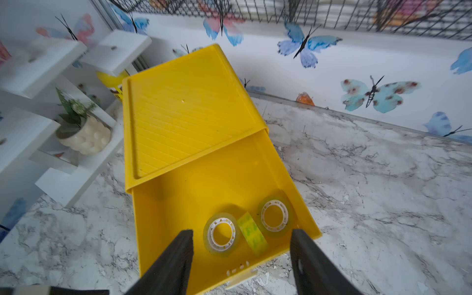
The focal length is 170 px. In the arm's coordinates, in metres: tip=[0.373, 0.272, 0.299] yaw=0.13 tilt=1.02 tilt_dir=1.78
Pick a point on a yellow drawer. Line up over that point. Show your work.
Yellow drawer: at (194, 194)
Where the gripper would land: (248, 248)
Gap right in the image: about -0.082 m
Gap up in the image: about 0.066 m
Image right, in the arm's axes = (cos(yaw), sin(yaw)) = (cos(0.13), sin(0.13)) = (0.992, 0.130)
Image up, in the arm's axes = (-sin(yaw), cos(yaw)) = (-0.130, 0.992)
Move = gap right * image right + gap up * image up = -0.082 * (0.992, 0.130) + 0.066 * (-0.130, 0.992) = (-0.090, 0.055) m
Target = tip + move = (0.373, 0.272) + (-0.090, 0.055) = (0.283, 0.327) m
Length of the move = sqrt((-0.090)^2 + 0.055^2) = 0.105 m
Lined up before the move (within 0.02 m)? 0.105 >= 0.02, so no
